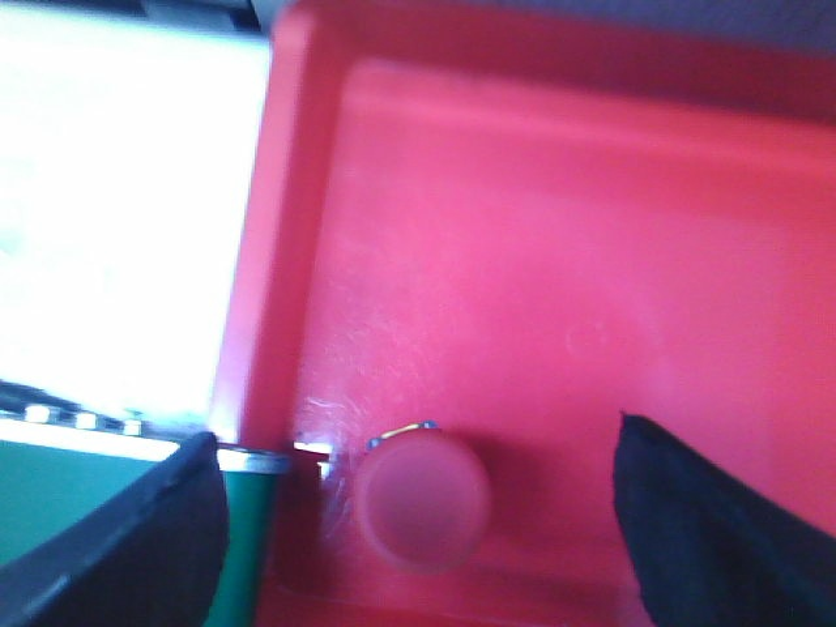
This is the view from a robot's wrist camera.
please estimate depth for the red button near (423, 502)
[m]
Somewhere near 0.175 m.
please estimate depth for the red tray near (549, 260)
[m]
Somewhere near 0.266 m.
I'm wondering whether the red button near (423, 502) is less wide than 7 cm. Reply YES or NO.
YES.
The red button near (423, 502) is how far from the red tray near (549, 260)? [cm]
About 12.7 cm, straight-line.
